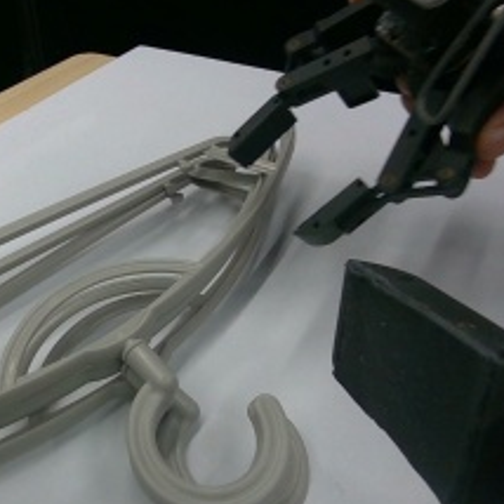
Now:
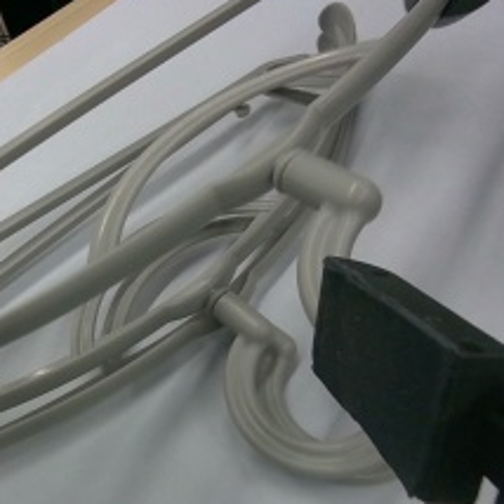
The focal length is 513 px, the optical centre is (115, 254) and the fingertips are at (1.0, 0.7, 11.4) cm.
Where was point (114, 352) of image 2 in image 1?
[41, 406]
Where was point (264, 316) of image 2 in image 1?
[174, 378]
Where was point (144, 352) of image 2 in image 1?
[68, 407]
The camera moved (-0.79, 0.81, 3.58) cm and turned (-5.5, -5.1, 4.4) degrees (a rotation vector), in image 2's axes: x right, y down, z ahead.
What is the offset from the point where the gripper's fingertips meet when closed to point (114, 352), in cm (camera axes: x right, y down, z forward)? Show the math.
In image 1: (41, 406)
Lens distortion: small
Corrected for the turn = (41, 406) rotated by (5.5, 5.1, -4.4) degrees = (98, 356)
Parallax in x = 98 - 114 = -16 px
Pixels from centre = 98 - 115 = -17 px
Depth = (focal length × move right - pixels from centre × move ahead) / parallax = (513 × (-0.79) - (-17) × 3.58) / (-16) = (-405.27 - (-60.86)) / (-16) = -344.41 / (-16) = 21.5 cm
Right of the camera = (x - centre x) × depth / focal length = (114 - 115) × 21.5 / 513 = 0.0 cm
Down from the camera = (y - centre y) × depth / focal length = (352 - 254) × 21.5 / 513 = 4.1 cm
Offset = (right, down, depth) - fingertips = (0.0, 4.1, 21.5) - (1.0, 0.7, 11.4) = (-1.0, 3.4, 10.1) cm
Would the fingertips close on that exact spot? no
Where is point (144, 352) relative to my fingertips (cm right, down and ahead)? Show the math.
In image 1: (68, 407)
Lens distortion: small
Corrected for the turn = (68, 407) rotated by (5.5, 5.1, -4.4) degrees = (124, 356)
Parallax in x = 124 - 144 = -20 px
Pixels from centre = 124 - 115 = 9 px
Depth = (focal length × move right - pixels from centre × move ahead) / parallax = (513 × (-0.79) - 9 × 3.58) / (-20) = (-405.27 - 32.22) / (-20) = -437.49 / (-20) = 21.9 cm
Right of the camera = (x - centre x) × depth / focal length = (144 - 115) × 21.9 / 513 = 1.2 cm
Down from the camera = (y - centre y) × depth / focal length = (352 - 254) × 21.9 / 513 = 4.2 cm
Offset = (right, down, depth) - fingertips = (1.2, 4.2, 21.9) - (1.0, 0.7, 11.4) = (0.2, 3.5, 10.5) cm
Would the fingertips close on that exact spot? no
